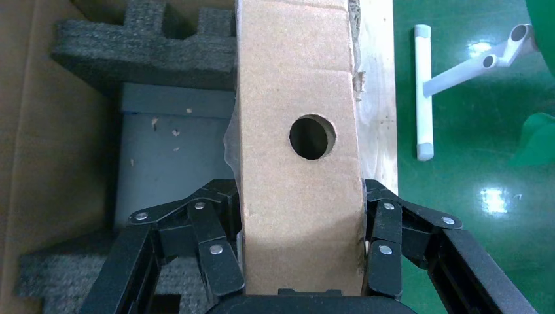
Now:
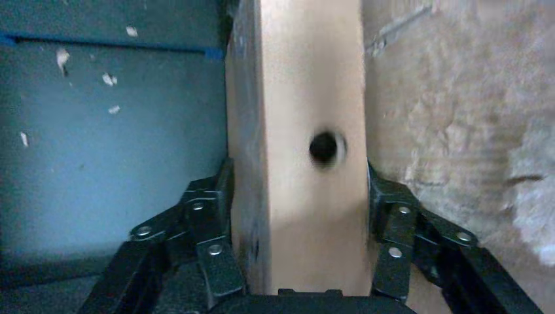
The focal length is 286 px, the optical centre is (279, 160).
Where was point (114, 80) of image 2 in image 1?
[178, 133]
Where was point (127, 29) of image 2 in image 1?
[187, 109]
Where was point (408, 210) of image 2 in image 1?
on the gripper
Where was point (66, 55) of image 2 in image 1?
[156, 120]
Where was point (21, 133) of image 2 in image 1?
[131, 159]
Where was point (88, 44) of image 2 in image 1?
[167, 114]
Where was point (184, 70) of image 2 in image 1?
[215, 128]
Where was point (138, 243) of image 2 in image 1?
on the gripper
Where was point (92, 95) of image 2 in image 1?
[166, 140]
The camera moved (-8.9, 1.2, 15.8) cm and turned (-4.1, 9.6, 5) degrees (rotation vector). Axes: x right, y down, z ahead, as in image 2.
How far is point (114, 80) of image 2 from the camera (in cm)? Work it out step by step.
Match in image 1: (178, 133)
Lens distortion: small
With the camera's turn undone = (178, 133) rotated by (4.1, -9.6, -5) degrees = (116, 121)
Disparity in y = 121 − 80 = 41 px
Pixels from centre = 121 − 160 = -39 px
Depth = (focal length × move down − pixels from centre × move ahead) / disparity = (286 × 1.2 − (-39) × 15.8) / 41 = (343.2 − (-616.2)) / 41 = 959.4 / 41 = 23.4 cm
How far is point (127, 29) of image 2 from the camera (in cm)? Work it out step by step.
Match in image 1: (187, 109)
Lens distortion: small
With the camera's turn undone = (187, 109) rotated by (4.1, -9.6, -5) degrees = (123, 94)
Disparity in y = 94 − 29 = 65 px
Pixels from centre = 94 − 160 = -66 px
Depth = (focal length × move down − pixels from centre × move ahead) / disparity = (286 × 1.2 − (-66) × 15.8) / 65 = (343.2 − (-1042.8)) / 65 = 1386 / 65 = 21.3 cm
